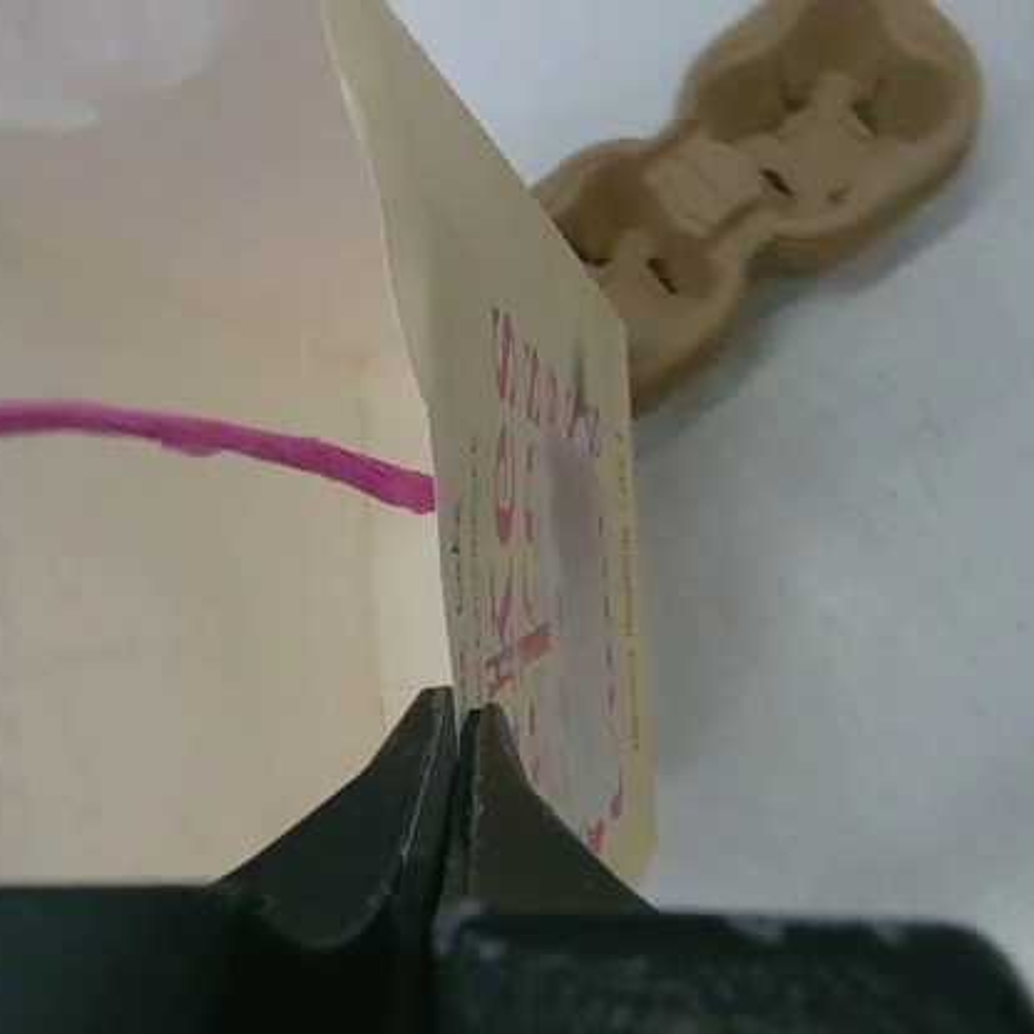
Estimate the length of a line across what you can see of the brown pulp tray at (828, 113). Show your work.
Physical size ~ 10.0 cm
Opposite edges: (686, 77), (829, 265)
Size in the image = sqrt((829 - 686)**2 + (265 - 77)**2) = 236 px
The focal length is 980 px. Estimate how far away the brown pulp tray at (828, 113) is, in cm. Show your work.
Depth = focal length * physical size / size in the image = 980 * 10.0 / 236 = 41.5 cm
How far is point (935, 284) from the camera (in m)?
0.429
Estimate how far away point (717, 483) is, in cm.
45.4
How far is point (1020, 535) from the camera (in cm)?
40.9
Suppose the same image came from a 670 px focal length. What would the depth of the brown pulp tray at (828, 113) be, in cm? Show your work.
Depth = focal length * physical size / size in the image = 670 * 10.0 / 236 = 28.4 cm
